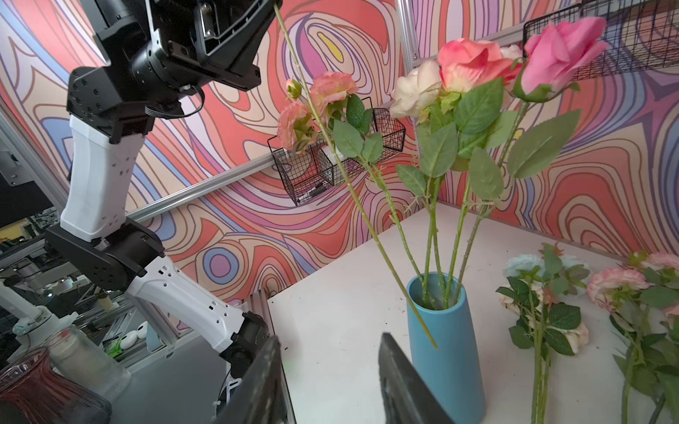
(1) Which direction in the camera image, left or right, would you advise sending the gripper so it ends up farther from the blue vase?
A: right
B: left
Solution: B: left
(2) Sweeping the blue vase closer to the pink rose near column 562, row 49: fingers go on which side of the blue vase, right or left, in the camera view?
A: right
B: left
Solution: B: left
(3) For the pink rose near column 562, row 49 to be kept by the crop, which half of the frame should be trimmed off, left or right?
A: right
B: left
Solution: B: left
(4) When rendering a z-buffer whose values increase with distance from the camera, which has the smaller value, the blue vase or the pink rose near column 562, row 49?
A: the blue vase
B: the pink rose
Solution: B: the pink rose
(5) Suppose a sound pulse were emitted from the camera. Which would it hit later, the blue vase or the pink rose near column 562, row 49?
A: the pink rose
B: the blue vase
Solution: B: the blue vase
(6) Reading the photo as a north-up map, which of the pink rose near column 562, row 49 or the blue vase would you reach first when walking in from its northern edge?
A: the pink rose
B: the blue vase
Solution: A: the pink rose
